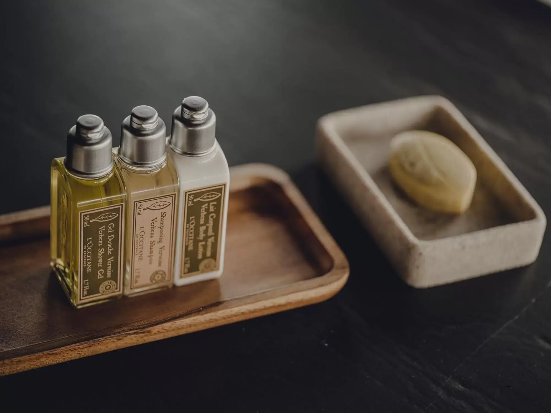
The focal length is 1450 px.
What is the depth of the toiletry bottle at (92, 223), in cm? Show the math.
Edge pixels: (87, 114), (87, 305)
Real size ≈ 11.5 cm
Size in the image = 305 - 114 = 191 px
Distance from the camera = focal length * real size / size in the image = 1450 * 11.5 / 191 = 87.3 cm
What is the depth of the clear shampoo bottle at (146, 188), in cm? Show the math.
Edge pixels: (141, 105), (153, 291)
Real size ≈ 11.3 cm
Size in the image = sqrt((153 - 141)^2 + (291 - 105)^2) = 186 px
Distance from the camera = focal length * real size / size in the image = 1450 * 11.3 / 186 = 88.1 cm
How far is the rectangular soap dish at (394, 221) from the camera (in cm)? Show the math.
Edge pixels: (372, 104), (492, 273)
Real size ≈ 14.4 cm
Size in the image = sqrt((492 - 372)^2 + (273 - 104)^2) = 207 px
Distance from the camera = focal length * real size / size in the image = 1450 * 14.4 / 207 = 100.9 cm
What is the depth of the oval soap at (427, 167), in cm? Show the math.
Edge pixels: (389, 171), (476, 171)
Real size ≈ 6.1 cm
Size in the image = 476 - 389 = 87 px
Distance from the camera = focal length * real size / size in the image = 1450 * 6.1 / 87 = 101.7 cm
